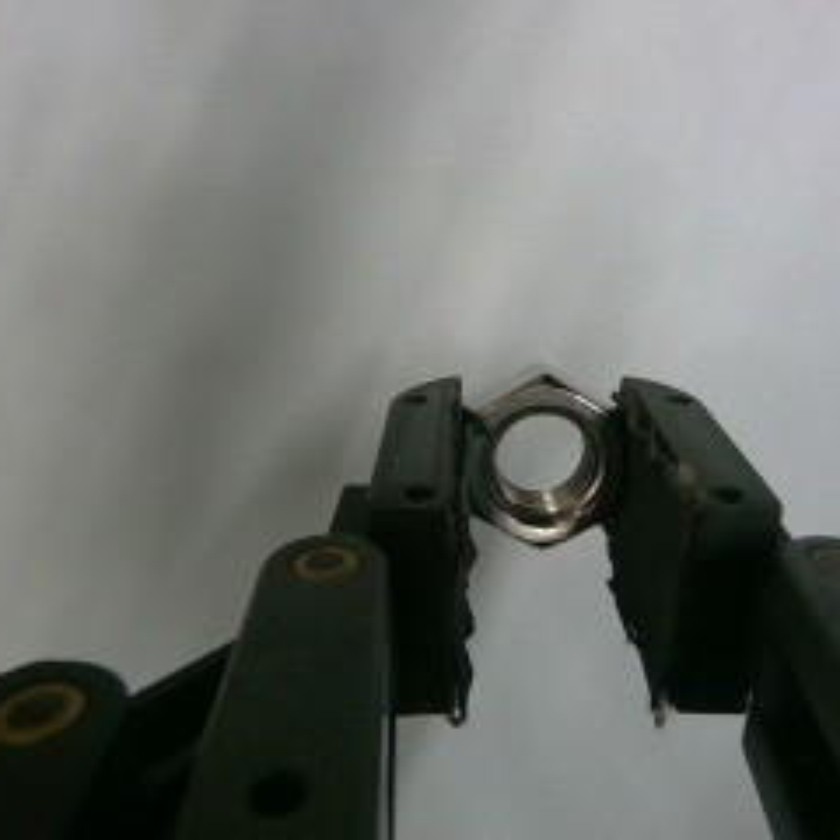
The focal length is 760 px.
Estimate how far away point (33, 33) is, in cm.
13.7
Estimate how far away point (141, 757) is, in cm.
6.1
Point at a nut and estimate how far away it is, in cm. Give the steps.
Pixel: (544, 516)
Edge pixels: (542, 369), (542, 544)
Size in pixels = 544 - 369 = 175 px
True size ≈ 2.5 cm
Depth = focal length × true size / size in pixels = 760 × 2.5 / 175 = 10.9 cm
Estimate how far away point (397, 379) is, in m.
0.145
